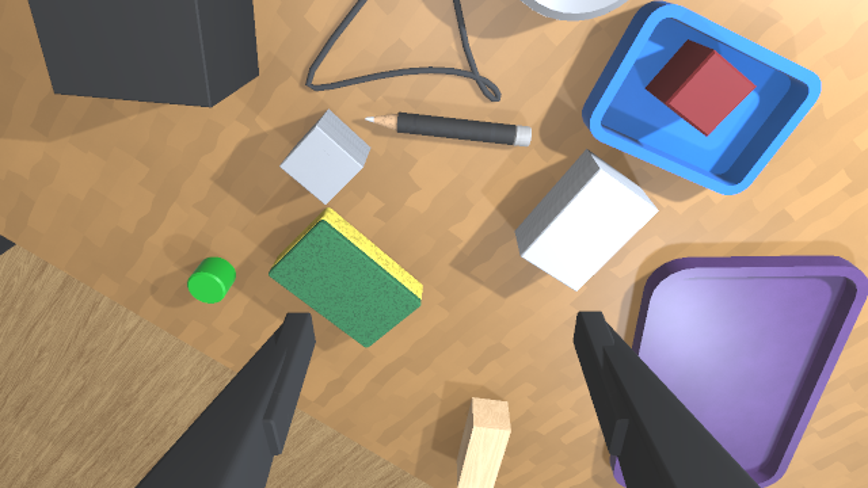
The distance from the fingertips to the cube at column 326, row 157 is 184 millimeters.
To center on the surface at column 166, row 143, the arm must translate left.
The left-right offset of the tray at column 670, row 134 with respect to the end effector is 142 millimeters right.
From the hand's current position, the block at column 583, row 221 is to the right.
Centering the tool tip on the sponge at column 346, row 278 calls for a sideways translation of 65 millimeters left.
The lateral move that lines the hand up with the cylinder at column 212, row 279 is 160 millimeters left.
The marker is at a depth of 316 millimeters.
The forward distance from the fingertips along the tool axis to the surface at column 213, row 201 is 207 millimeters.
